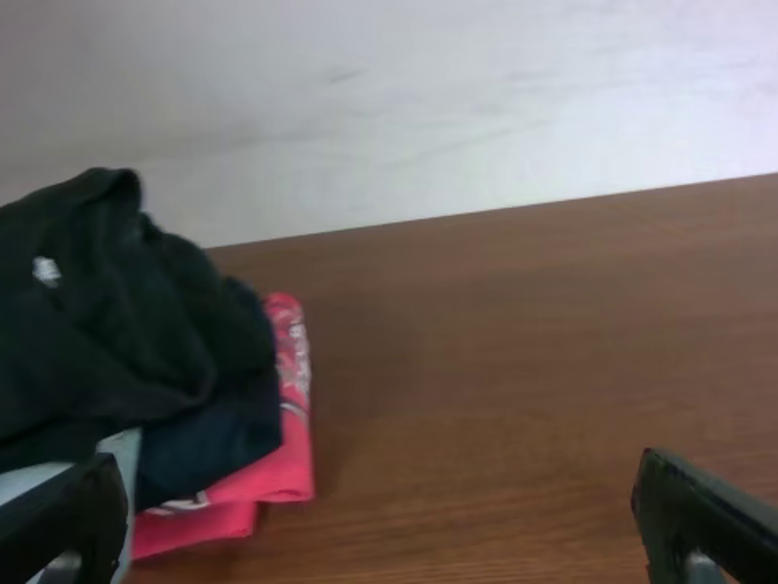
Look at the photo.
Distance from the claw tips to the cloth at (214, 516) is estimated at 22.1 centimeters.
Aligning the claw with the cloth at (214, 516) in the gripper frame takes 8.9 centimeters left and 15.7 centimeters down.
